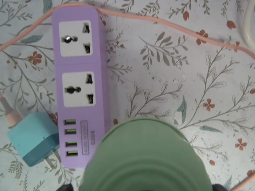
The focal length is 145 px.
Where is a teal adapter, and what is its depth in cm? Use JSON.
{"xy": [34, 138], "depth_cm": 15.7}
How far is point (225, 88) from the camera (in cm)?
17.6
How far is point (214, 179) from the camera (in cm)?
17.9
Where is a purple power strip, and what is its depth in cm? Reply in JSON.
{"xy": [79, 71], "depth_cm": 14.9}
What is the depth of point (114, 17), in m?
0.177
